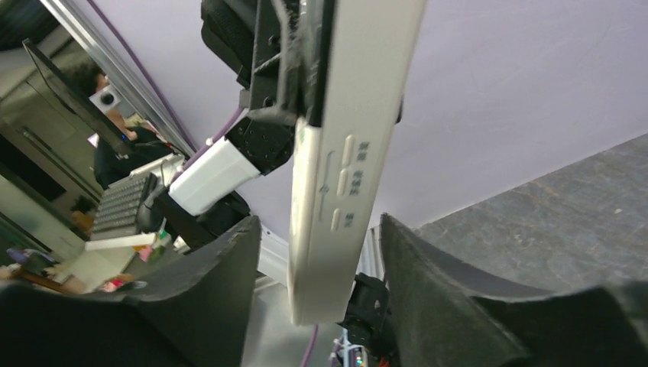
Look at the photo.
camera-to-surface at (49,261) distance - 161.1 inches
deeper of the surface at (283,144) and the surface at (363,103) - the surface at (283,144)
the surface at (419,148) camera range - 27.9 inches
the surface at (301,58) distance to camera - 3.7 inches
